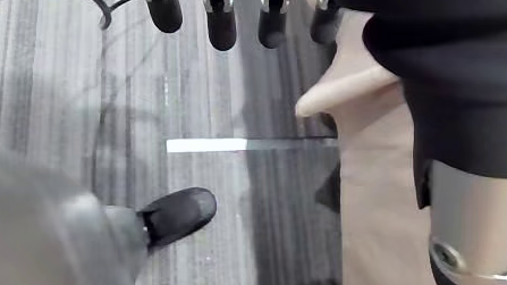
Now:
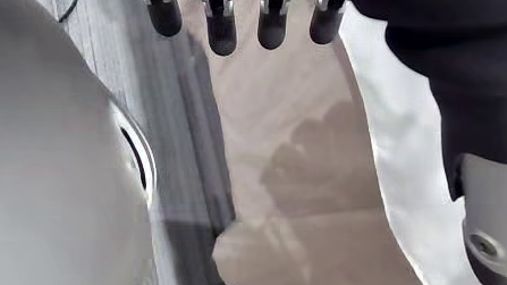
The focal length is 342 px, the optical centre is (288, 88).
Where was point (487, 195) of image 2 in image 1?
on the gripper
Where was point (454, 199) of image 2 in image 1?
on the gripper
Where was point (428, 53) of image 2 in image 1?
on the gripper
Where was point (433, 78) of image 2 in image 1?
on the gripper
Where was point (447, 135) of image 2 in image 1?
on the gripper
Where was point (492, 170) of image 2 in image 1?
on the gripper
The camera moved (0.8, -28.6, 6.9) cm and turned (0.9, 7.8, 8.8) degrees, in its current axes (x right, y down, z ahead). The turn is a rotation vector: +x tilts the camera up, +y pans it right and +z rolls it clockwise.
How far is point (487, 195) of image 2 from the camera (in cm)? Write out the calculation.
Same point in image 1: it moves with the camera, so can't triangulate
Depth ≈ 6.7 cm
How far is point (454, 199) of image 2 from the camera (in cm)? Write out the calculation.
Same point in image 1: it moves with the camera, so can't triangulate
Depth ≈ 7.9 cm
